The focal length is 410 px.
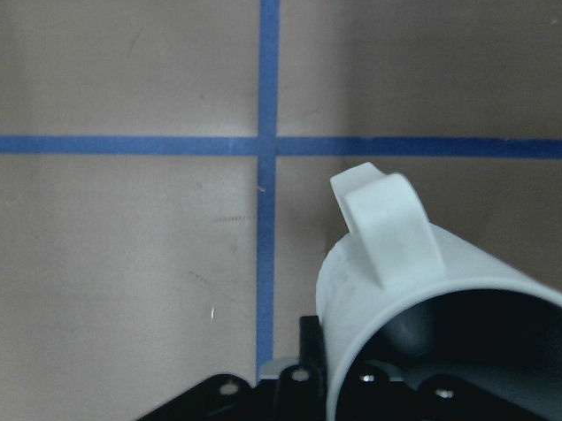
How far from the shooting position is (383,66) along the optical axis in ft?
0.688

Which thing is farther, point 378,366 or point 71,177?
point 71,177

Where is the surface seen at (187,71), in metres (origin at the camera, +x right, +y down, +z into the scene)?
(-0.049, -0.073, 0.216)

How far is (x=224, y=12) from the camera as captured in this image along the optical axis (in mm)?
208

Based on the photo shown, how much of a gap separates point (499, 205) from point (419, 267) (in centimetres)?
11.3

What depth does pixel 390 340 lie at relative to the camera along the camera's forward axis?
0.201 metres

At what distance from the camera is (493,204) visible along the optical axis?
222mm

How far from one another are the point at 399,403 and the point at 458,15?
0.612 feet

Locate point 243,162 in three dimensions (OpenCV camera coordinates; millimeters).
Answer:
(-20, -26, 225)

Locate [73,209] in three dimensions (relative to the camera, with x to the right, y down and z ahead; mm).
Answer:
(-117, -1, 235)

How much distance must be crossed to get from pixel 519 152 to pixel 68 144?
242 mm

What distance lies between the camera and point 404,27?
205mm

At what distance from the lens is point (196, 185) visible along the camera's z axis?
0.229m

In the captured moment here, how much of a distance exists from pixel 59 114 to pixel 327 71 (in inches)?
5.69

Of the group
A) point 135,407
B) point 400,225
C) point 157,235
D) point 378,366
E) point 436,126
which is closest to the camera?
point 378,366

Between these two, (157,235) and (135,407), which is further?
(135,407)

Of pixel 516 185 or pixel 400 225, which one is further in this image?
pixel 516 185

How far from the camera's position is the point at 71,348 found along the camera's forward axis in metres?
0.255

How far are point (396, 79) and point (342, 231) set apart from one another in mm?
85

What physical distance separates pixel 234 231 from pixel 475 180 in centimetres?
13.4

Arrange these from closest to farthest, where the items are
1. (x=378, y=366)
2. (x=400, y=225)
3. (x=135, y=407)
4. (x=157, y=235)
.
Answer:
(x=378, y=366) < (x=400, y=225) < (x=157, y=235) < (x=135, y=407)

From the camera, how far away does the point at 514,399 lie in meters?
0.167

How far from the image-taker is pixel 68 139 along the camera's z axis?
0.226m
